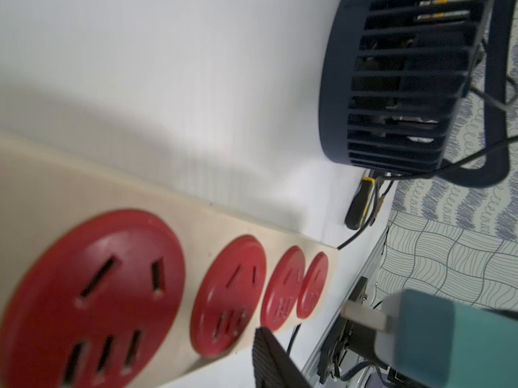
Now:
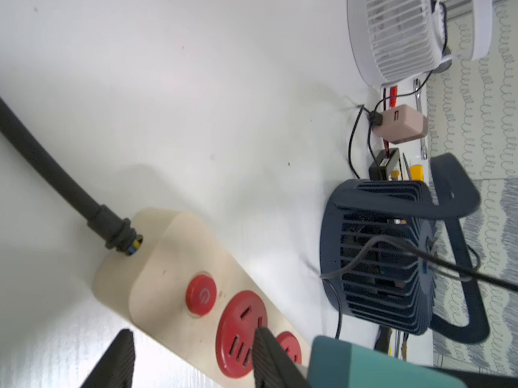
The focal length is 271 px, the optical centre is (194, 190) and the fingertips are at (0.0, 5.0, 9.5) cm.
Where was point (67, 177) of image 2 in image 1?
out of view
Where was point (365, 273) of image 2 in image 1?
[382, 91]
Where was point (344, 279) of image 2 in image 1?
[351, 109]
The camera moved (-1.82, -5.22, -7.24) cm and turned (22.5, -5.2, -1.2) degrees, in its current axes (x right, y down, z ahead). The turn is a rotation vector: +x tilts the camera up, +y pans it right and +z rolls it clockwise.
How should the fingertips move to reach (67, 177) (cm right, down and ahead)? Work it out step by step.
In image 1: out of view, so can't triangulate
Estimated depth ≈ 10.2 cm
Right of the camera = (x − centre x) × depth ÷ focal length = (67 − 194) × 10.2 ÷ 271 = -4.8 cm
Down from the camera = (y − centre y) × depth ÷ focal length = (177 − 190) × 10.2 ÷ 271 = -0.5 cm
Offset = (right, down, depth) − fingertips = (-4.8, -0.5, 10.2) − (0.0, 5.0, 9.5) = (-4.8, -5.5, 0.7) cm
Would closing now pinch that exact spot? no
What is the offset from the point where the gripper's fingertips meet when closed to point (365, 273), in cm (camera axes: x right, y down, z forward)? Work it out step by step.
In image 1: (382, 91)
Lens distortion: small, but non-square pixels can throw off triangulation
Estimated depth ≈ 22.2 cm
Right of the camera ≈ 14.1 cm
Down from the camera ≈ 6.4 cm
Offset = (right, down, depth) − fingertips = (14.1, 6.4, 22.2) − (0.0, 5.0, 9.5) = (14.1, 1.4, 12.7) cm
Would closing now pinch that exact spot? no
